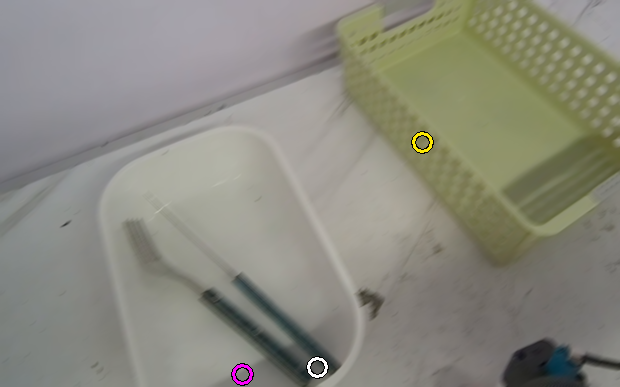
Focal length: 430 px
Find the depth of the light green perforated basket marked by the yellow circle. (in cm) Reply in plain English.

Roughly 41.6 centimeters from the viewpoint.

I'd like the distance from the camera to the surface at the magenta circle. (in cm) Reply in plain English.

Depth: 35.8 centimeters.

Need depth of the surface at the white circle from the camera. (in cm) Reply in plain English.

About 35.5 centimeters.

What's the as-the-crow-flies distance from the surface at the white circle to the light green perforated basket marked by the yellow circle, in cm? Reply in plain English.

21.7 centimeters or so.

